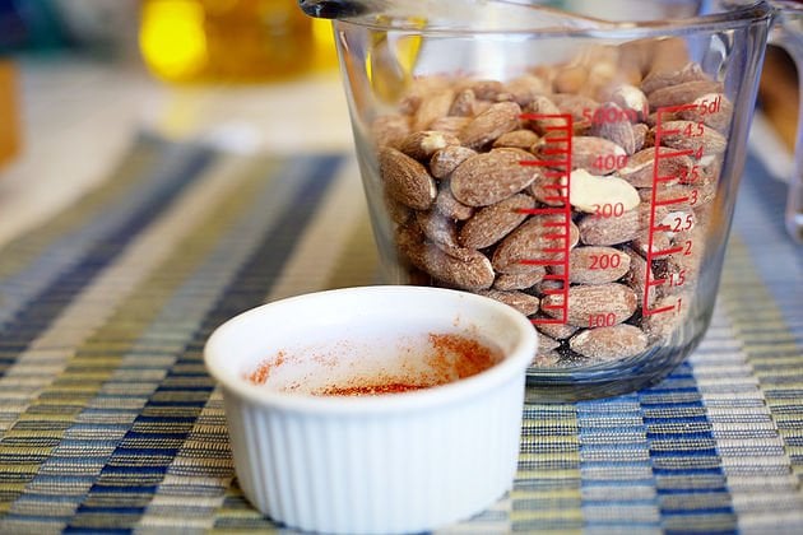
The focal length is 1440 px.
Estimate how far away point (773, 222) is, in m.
0.523
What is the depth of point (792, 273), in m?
0.469
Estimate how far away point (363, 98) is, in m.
0.387
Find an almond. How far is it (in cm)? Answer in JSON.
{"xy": [594, 305], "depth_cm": 35.7}
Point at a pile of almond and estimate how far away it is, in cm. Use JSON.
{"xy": [608, 192], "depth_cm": 34.8}
